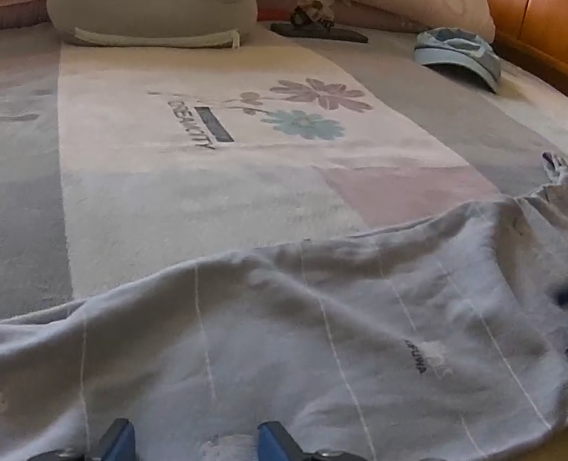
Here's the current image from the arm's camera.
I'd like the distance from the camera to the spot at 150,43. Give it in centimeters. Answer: 57.2 cm.
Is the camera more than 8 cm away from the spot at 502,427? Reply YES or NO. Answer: YES.
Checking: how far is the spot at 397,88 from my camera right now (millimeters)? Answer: 579 mm.
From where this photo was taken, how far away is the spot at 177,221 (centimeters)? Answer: 25.7 cm.
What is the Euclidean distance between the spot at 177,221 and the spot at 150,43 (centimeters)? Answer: 41.1 cm.
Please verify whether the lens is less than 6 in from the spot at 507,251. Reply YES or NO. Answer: NO.
